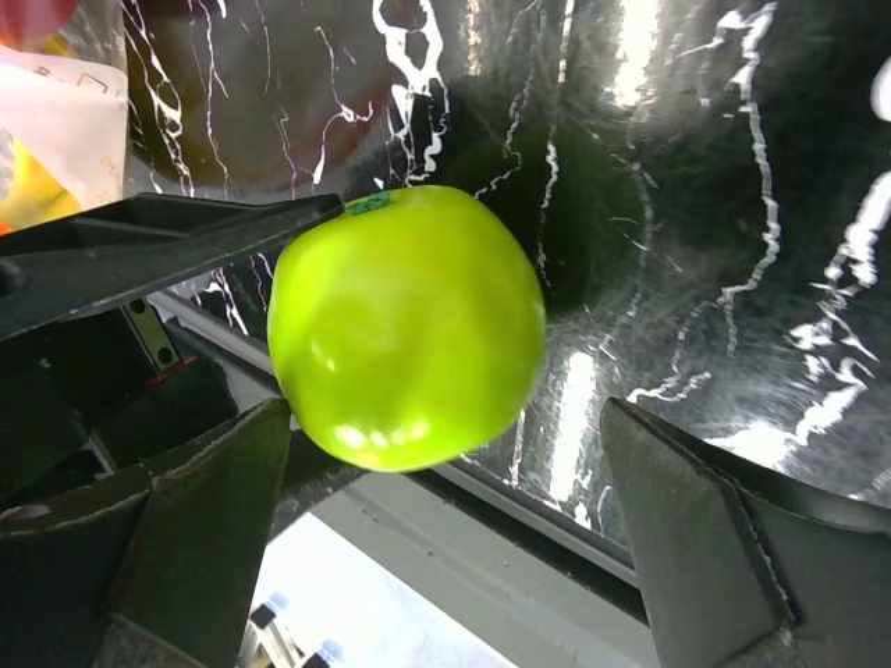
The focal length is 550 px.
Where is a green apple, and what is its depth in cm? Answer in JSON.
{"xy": [407, 306], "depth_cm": 12.6}
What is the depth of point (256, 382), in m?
0.36
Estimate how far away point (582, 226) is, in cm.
15.8
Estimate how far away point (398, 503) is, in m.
0.32
